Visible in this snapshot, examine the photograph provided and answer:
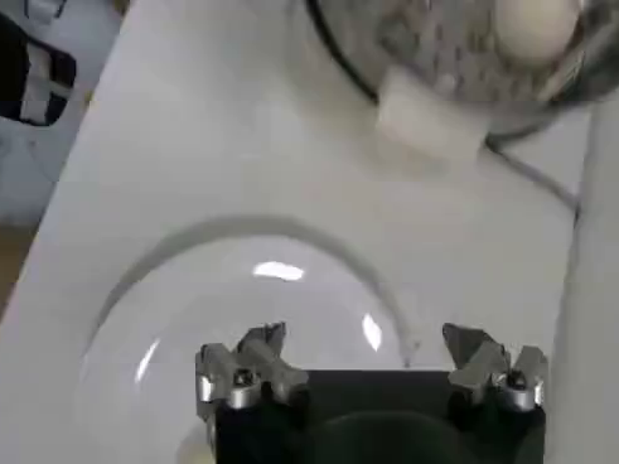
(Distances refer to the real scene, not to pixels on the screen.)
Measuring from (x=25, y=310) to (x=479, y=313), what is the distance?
492 mm

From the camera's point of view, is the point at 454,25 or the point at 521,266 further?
the point at 521,266

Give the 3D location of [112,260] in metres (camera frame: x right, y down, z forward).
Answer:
(-0.195, 0.029, 0.435)

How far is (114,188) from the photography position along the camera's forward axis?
444mm

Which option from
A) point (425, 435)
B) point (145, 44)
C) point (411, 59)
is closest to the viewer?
point (425, 435)

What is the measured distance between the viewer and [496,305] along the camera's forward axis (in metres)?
0.515

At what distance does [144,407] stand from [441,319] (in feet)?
1.113

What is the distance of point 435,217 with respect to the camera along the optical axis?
20.21 inches

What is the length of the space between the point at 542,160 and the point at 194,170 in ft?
1.506

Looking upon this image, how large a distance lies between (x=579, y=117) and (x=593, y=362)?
1.153ft

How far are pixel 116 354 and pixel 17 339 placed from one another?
9.1 cm

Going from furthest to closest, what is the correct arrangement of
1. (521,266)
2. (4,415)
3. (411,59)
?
(521,266) → (4,415) → (411,59)

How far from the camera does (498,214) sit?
532mm

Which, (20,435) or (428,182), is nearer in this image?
(20,435)

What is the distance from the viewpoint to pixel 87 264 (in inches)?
16.92

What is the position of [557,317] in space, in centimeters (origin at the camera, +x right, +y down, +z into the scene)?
(33.5, 11.4, 53.0)

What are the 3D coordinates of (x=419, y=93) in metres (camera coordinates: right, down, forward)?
(0.098, -0.123, 0.367)

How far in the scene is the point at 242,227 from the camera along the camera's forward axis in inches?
18.31

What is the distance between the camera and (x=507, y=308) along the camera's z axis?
20.39 inches

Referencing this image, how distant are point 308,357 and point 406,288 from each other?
0.142m

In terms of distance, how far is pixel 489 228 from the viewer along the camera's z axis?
1.728ft

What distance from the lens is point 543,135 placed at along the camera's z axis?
562 mm

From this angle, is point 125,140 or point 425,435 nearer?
point 425,435
